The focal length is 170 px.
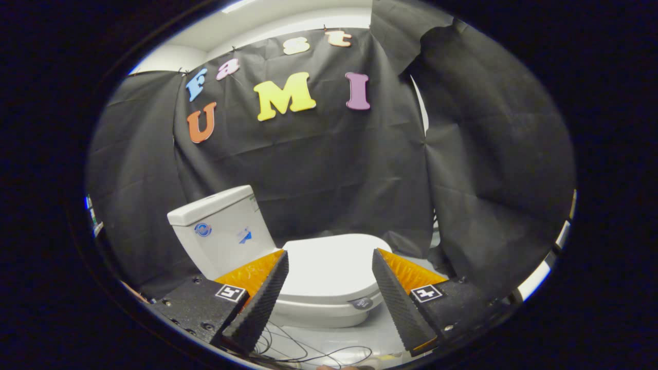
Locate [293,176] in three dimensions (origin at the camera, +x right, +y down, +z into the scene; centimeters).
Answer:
(-25.8, -8.1, 105.1)

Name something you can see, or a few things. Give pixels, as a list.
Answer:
- pale floor (369, 328)
- small dark oval tag (363, 302)

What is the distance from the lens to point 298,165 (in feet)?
3.38

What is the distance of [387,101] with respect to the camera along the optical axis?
0.86 m

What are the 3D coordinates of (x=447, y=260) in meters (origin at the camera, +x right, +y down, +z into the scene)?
(0.673, 0.499, 0.707)

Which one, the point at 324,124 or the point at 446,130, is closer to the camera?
the point at 446,130

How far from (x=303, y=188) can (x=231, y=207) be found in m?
0.63

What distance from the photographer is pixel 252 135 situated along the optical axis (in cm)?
92.5

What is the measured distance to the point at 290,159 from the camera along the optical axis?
3.312 ft

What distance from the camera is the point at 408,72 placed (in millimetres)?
680

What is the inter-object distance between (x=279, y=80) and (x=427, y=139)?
101.7 cm

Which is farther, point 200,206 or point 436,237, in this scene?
point 436,237

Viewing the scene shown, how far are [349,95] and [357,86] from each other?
0.312 feet

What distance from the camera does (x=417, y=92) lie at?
73.1cm

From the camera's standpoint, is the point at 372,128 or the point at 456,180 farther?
the point at 372,128

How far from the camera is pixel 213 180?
0.96m

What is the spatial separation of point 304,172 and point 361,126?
496 millimetres

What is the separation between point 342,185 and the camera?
109.6cm
